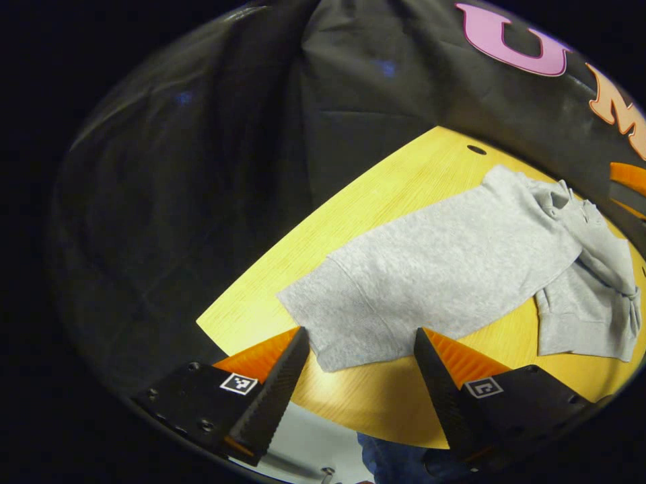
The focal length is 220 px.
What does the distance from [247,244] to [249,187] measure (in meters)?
0.188

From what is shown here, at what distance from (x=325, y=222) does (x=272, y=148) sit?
39.6cm

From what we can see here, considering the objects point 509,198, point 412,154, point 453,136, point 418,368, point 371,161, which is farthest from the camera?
point 371,161

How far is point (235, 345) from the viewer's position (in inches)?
5.78

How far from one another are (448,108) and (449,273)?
1.842ft

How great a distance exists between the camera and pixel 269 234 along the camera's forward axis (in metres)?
0.663

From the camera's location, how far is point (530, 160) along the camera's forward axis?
0.342 m

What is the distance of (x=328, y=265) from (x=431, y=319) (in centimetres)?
9.8

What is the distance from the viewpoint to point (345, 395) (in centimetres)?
11.4

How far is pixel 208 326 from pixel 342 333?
0.119 meters

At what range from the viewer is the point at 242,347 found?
0.479 feet

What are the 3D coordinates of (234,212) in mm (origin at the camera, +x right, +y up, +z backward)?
(-231, 87, -520)

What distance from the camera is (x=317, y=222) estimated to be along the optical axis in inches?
9.30

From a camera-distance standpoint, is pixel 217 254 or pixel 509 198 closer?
pixel 509 198

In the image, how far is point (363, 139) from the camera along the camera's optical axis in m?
0.539

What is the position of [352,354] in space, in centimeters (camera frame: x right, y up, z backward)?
(1.8, -9.0, -13.3)

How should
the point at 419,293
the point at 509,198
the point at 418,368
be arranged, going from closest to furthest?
the point at 418,368 < the point at 419,293 < the point at 509,198

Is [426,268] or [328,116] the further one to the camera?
[328,116]

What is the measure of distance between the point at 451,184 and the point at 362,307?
25.9 centimetres

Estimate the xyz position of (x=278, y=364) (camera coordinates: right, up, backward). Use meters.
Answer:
(-0.026, -0.070, -0.093)

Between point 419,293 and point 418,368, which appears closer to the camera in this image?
point 418,368

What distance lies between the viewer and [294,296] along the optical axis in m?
0.167

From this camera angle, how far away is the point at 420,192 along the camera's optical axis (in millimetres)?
263
